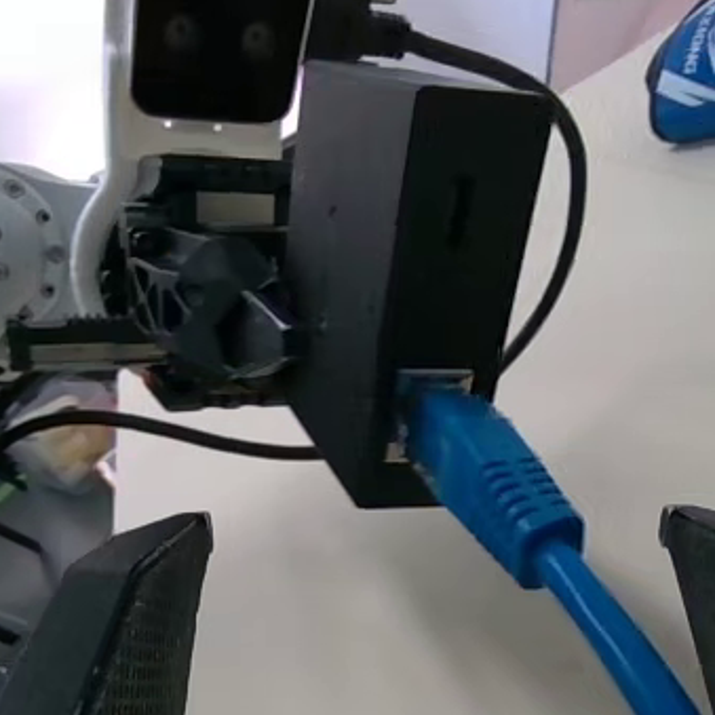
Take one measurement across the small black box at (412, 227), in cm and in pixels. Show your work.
True size ≈ 6.6 cm
Opposite edges: (381, 507), (429, 77)
Size in the image = √((429 - 381)² + (507 - 77)²) = 433 px
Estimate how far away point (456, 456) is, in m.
0.12
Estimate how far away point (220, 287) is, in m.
0.16
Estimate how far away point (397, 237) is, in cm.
12.1
